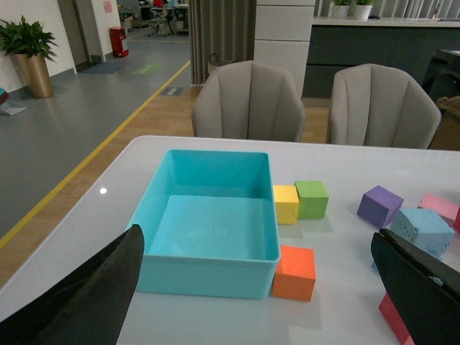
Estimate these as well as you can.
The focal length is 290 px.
Should the hand be moved left or right to match up with the blue block at pixel (422, 226)?
Answer: right
Going 21 in along the direction the fingers point: short of the blue block at pixel (422, 226) still?
Answer: no
